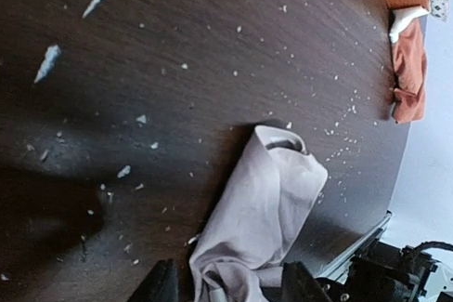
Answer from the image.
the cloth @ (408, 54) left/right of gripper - Right.
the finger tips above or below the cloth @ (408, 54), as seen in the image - Below.
